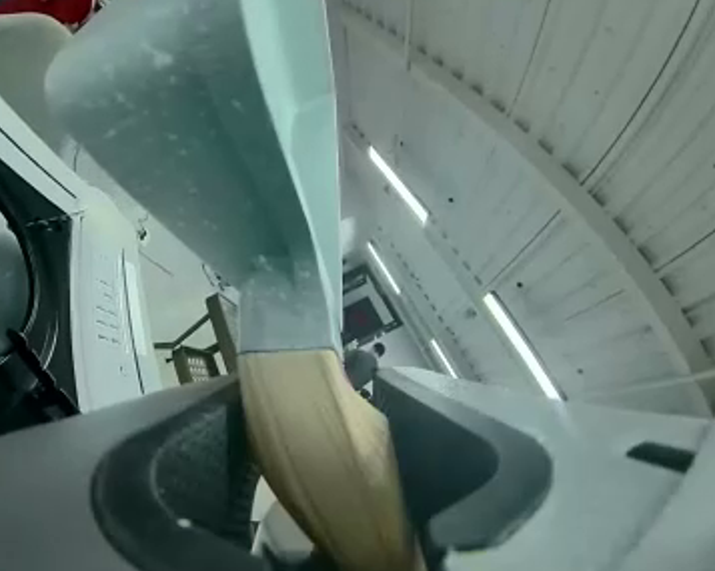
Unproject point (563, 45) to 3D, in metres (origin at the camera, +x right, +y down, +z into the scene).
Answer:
(1.221, -1.262, 1.225)

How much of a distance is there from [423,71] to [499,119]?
818 mm

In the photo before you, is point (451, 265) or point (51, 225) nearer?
point (51, 225)

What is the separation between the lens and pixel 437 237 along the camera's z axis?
3868 millimetres

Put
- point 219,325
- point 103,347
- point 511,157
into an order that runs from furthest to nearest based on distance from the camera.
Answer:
1. point 511,157
2. point 219,325
3. point 103,347

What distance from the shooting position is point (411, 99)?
9.193ft

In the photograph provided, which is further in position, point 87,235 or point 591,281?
point 591,281

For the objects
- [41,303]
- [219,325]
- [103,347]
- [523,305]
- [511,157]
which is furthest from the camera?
[523,305]

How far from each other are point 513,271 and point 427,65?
2.114 meters

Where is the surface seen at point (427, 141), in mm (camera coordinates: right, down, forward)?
(791, -1520, 3008)

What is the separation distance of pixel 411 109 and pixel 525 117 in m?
1.476

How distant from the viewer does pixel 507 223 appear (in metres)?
2.620

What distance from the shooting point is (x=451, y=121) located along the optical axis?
97.86 inches

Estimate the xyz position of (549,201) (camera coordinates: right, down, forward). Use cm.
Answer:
(144.7, -57.0, 204.9)

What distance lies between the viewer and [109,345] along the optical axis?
236mm

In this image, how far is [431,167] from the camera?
127.34 inches

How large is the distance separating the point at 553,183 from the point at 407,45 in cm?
165.4

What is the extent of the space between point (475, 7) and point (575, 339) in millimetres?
2835

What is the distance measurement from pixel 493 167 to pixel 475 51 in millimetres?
960

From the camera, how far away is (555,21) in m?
1.157

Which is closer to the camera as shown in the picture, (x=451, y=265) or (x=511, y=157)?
(x=511, y=157)

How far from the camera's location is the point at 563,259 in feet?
7.394

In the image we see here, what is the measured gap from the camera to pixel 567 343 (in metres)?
2.699
